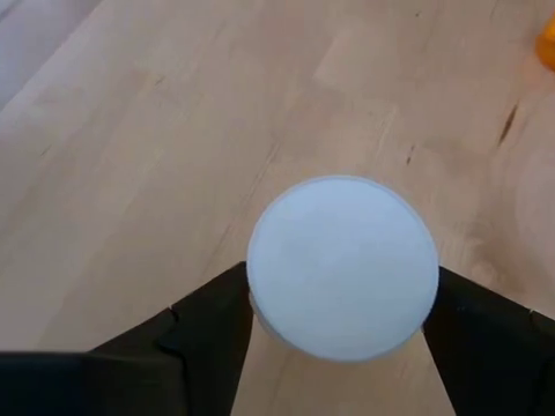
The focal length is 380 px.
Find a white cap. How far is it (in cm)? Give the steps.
Pixel: (343, 266)
Edge pixels: (248, 268), (437, 268)
Size in pixels = 437 - 248 = 189 px
Actual size ≈ 4.3 cm
Distance from the camera = focal length * actual size / size in pixels = 380 * 4.3 / 189 = 8.6 cm
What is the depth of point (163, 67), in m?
0.193
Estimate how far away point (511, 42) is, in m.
0.199
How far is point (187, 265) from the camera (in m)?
0.153
